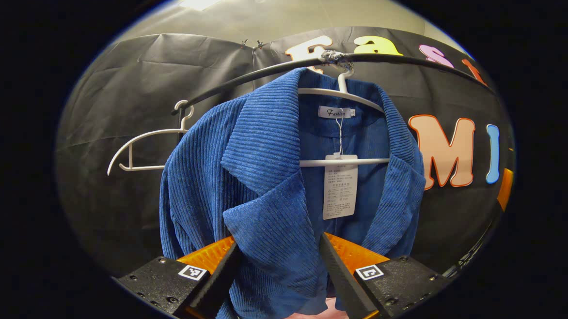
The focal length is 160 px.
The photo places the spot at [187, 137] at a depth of 12 centimeters.
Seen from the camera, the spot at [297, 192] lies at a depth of 11 centimeters.
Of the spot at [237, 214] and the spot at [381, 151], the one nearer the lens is the spot at [237, 214].
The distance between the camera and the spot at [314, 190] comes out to 17 centimeters.
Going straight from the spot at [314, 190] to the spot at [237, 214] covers 9 centimeters.
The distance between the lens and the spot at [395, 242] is 12 centimeters.
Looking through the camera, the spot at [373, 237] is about 14 centimeters away.
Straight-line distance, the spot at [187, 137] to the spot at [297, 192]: 11 centimeters.
